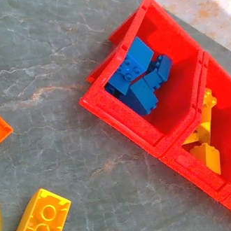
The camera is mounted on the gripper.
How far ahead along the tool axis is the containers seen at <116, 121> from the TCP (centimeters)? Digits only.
21
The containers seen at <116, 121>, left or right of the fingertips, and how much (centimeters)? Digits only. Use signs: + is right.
-2
